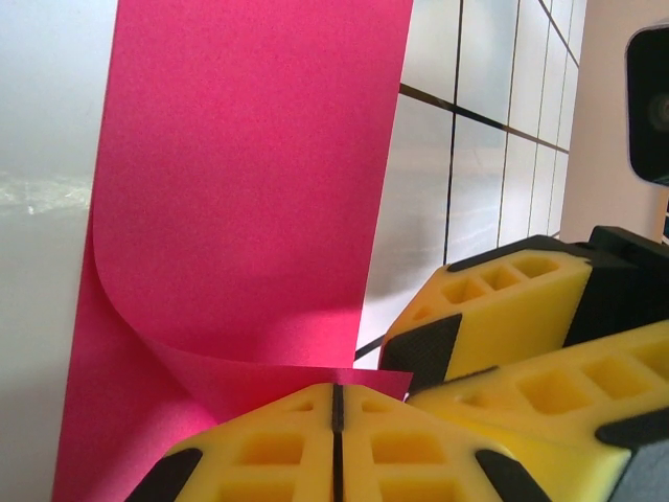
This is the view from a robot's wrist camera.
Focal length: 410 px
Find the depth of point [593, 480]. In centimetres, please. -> 7.0
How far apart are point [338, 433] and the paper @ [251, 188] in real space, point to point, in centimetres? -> 6.2
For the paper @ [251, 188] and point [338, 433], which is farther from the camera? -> paper @ [251, 188]
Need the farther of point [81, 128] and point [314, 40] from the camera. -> point [314, 40]
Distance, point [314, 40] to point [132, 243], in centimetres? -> 7.6
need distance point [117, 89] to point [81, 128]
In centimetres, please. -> 1.0
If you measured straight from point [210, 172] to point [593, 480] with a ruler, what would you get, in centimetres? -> 9.5
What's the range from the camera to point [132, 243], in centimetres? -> 8.1
